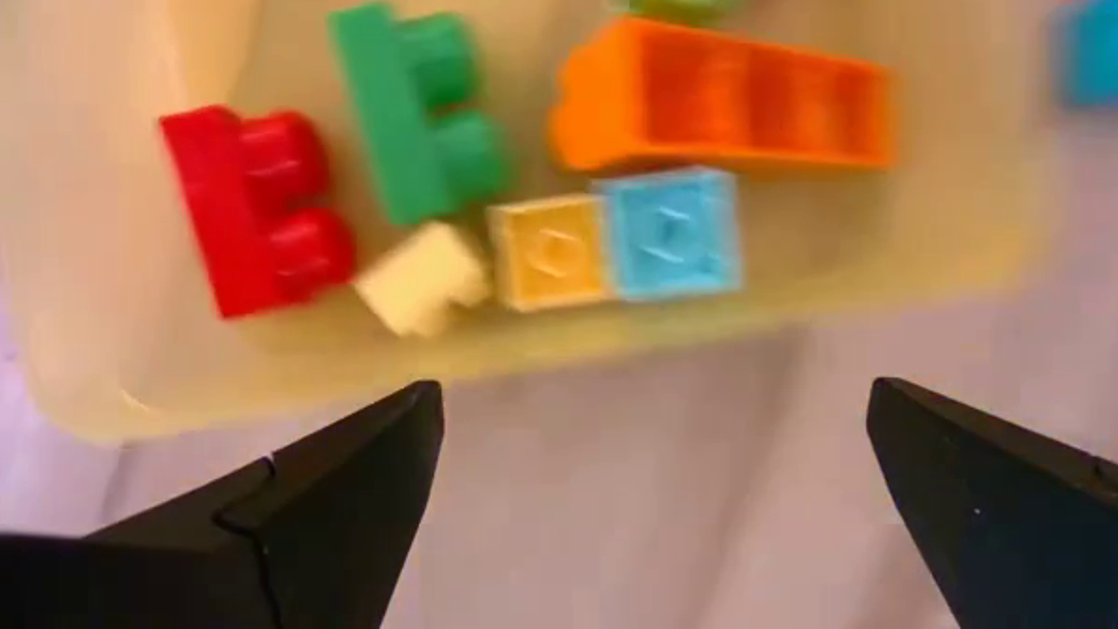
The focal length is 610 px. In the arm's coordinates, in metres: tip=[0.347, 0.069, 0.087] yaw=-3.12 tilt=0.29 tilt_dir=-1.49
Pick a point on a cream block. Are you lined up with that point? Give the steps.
Cream block: pixel (421, 276)
Where the gripper would land: (640, 334)
Error right in the picture ~ -0.067 m
Error up in the picture ~ 0.020 m
Picture right, in the arm's axes = (cos(yaw), sin(yaw)) = (cos(-3.12), sin(-3.12)) = (-1.000, -0.022)
Picture up, in the arm's axes = (-sin(yaw), cos(yaw)) = (0.022, -1.000)
Move = error right * picture right + error up * picture up = -0.067 * (-1.000, -0.022) + 0.020 * (0.022, -1.000) = (0.067, -0.019) m
New position = tip + move = (0.347, 0.069) + (0.067, -0.019) = (0.414, 0.050) m
Distance to move = sqrt(0.067**2 + (-0.019)**2) = 0.070 m
Lined up (within 0.02 m)? 0.070 >= 0.02, so no
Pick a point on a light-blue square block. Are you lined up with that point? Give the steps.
Light-blue square block: pixel (669, 235)
Where the gripper would land: (640, 334)
Error right in the picture ~ 0.006 m
Error up in the picture ~ 0.033 m
Picture right, in the arm's axes = (cos(yaw), sin(yaw)) = (cos(-3.12), sin(-3.12)) = (-1.000, -0.022)
Picture up, in the arm's axes = (-sin(yaw), cos(yaw)) = (0.022, -1.000)
Move = error right * picture right + error up * picture up = 0.006 * (-1.000, -0.022) + 0.033 * (0.022, -1.000) = (-0.005, -0.033) m
New position = tip + move = (0.347, 0.069) + (-0.005, -0.033) = (0.342, 0.036) m
Distance to move = sqrt((-0.005)**2 + (-0.033)**2) = 0.033 m
Lined up (within 0.02 m)? 0.033 >= 0.02, so no
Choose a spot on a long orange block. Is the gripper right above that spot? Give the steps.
Long orange block: pixel (722, 98)
Where the gripper would land: (640, 334)
Error right in the picture ~ 0.021 m
Error up in the picture ~ 0.071 m
Picture right, in the arm's axes = (cos(yaw), sin(yaw)) = (cos(-3.12), sin(-3.12)) = (-1.000, -0.022)
Picture up, in the arm's axes = (-sin(yaw), cos(yaw)) = (0.022, -1.000)
Move = error right * picture right + error up * picture up = 0.021 * (-1.000, -0.022) + 0.071 * (0.022, -1.000) = (-0.019, -0.071) m
New position = tip + move = (0.347, 0.069) + (-0.019, -0.071) = (0.328, -0.002) m
Distance to move = sqrt((-0.019)**2 + (-0.071)**2) = 0.073 m
Lined up (within 0.02 m)? 0.073 >= 0.02, so no
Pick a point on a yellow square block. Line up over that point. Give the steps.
Yellow square block: pixel (549, 252)
Where the gripper would land: (640, 334)
Error right in the picture ~ -0.028 m
Error up in the picture ~ 0.029 m
Picture right, in the arm's axes = (cos(yaw), sin(yaw)) = (cos(-3.12), sin(-3.12)) = (-1.000, -0.022)
Picture up, in the arm's axes = (-sin(yaw), cos(yaw)) = (0.022, -1.000)
Move = error right * picture right + error up * picture up = -0.028 * (-1.000, -0.022) + 0.029 * (0.022, -1.000) = (0.029, -0.028) m
New position = tip + move = (0.347, 0.069) + (0.029, -0.028) = (0.376, 0.041) m
Distance to move = sqrt(0.029**2 + (-0.028)**2) = 0.040 m
Lined up before moving (within 0.02 m)? 0.040 >= 0.02, so no
